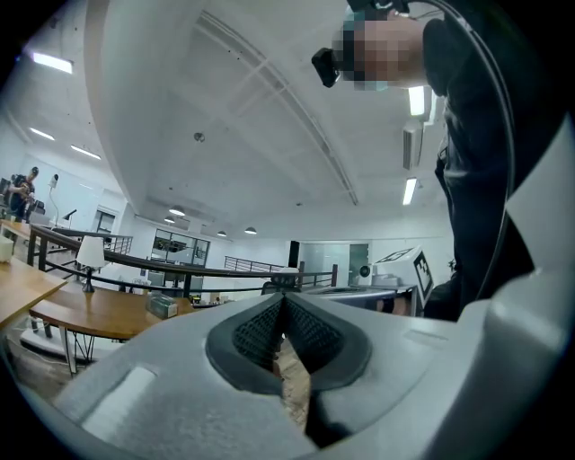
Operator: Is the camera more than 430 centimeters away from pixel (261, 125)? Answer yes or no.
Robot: no
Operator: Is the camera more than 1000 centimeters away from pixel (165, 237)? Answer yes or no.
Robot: no
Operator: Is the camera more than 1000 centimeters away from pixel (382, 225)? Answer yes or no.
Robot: no
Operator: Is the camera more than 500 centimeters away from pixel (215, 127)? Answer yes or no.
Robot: no
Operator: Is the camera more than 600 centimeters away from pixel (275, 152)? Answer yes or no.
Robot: no
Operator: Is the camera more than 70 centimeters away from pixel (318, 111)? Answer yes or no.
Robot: yes
